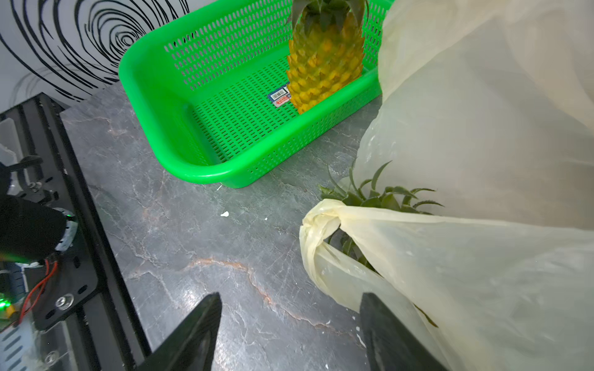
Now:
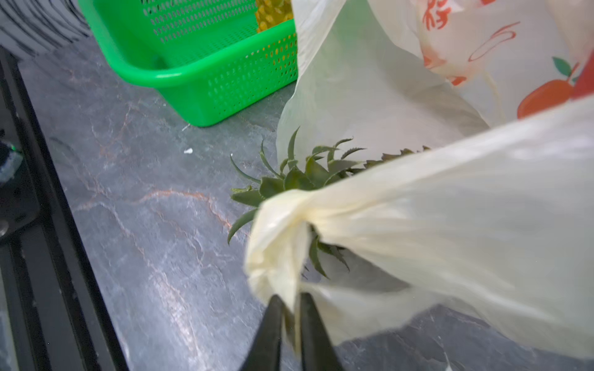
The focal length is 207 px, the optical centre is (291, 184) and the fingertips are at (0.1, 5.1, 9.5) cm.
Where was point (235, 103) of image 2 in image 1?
[268, 166]
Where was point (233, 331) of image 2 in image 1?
out of view
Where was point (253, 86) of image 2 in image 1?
[287, 151]
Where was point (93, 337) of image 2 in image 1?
out of view
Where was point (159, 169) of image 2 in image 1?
[199, 235]
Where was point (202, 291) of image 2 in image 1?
[248, 369]
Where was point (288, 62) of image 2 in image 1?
[327, 122]
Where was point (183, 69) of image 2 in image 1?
[229, 165]
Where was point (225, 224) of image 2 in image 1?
[265, 298]
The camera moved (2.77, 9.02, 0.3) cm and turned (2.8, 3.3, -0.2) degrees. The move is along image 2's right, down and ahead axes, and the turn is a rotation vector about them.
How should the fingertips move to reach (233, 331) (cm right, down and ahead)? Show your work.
Same point in image 1: out of view, so can't triangulate
Depth by eye ≈ 17.7 cm
Right of the camera ≈ -4.9 cm
Down from the camera ≈ 11.7 cm
From the fingertips = (right, down, depth) − fingertips = (-4.9, 11.7, 17.7) − (0.1, 5.1, 9.5) = (-5.0, 6.6, 8.2) cm
Between the fingers? no
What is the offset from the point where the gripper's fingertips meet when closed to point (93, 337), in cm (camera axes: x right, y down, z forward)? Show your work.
Same point in image 1: out of view, so can't triangulate
Depth by eye ≈ 17.8 cm
Right of the camera ≈ -17.0 cm
Down from the camera ≈ 12.3 cm
From the fingertips = (right, down, depth) − fingertips = (-17.0, 12.3, 17.8) − (0.1, 5.1, 9.5) = (-17.1, 7.2, 8.3) cm
Between the fingers? no
